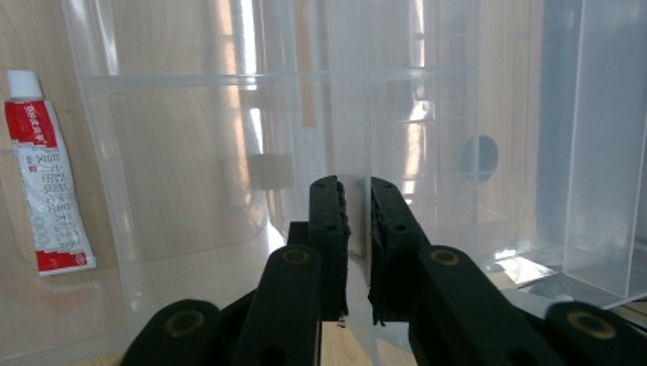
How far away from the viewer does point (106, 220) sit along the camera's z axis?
21.2 cm

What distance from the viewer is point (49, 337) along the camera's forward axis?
0.707 ft

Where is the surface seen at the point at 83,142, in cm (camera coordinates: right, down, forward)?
(-14.5, -2.5, 19.9)

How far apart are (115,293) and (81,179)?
81mm

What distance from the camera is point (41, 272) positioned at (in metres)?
0.201

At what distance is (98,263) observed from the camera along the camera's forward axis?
214 mm

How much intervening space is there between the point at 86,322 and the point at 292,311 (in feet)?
0.769

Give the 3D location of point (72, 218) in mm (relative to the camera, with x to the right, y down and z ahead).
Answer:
(-151, 21, 198)

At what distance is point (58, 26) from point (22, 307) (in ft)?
0.569

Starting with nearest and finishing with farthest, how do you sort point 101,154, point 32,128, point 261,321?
point 261,321 → point 32,128 → point 101,154

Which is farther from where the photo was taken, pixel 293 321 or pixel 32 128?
pixel 32 128

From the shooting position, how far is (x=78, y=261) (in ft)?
0.674

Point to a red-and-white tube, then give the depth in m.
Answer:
(48, 183), 0.190 m

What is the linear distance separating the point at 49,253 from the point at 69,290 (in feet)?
0.100

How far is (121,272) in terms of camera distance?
221 mm

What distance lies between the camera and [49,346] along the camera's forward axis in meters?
0.216

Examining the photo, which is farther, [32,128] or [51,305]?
[51,305]

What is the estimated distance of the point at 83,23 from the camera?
18.7cm
